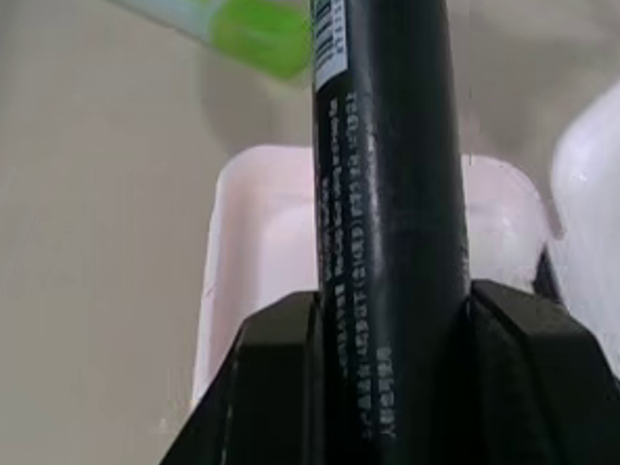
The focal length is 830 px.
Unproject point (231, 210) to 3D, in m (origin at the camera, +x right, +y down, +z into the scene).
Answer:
(-0.021, -0.006, 0.228)

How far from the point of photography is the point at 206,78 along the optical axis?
292 mm

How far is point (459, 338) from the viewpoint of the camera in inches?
3.43

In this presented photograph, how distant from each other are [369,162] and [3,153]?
7.65 inches

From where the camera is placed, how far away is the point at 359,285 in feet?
0.30

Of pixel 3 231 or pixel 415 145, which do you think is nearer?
pixel 415 145

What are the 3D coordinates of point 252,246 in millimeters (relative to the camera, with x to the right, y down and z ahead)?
(-16, 4, 228)

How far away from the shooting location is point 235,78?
0.958 ft

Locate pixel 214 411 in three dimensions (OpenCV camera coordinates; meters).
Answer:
(-0.008, 0.016, 0.073)

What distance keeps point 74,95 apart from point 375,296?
219mm

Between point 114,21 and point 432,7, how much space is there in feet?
0.75

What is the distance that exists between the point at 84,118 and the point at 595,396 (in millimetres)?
234

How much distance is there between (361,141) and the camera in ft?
0.32

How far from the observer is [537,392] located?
69 millimetres

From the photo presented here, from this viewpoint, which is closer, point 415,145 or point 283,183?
point 415,145

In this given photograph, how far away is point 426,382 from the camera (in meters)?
0.08

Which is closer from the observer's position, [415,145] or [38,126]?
[415,145]

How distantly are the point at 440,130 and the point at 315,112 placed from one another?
17 millimetres

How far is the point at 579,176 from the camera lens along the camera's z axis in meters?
0.22

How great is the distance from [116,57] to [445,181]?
22.5 cm

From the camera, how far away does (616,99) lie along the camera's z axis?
0.691ft
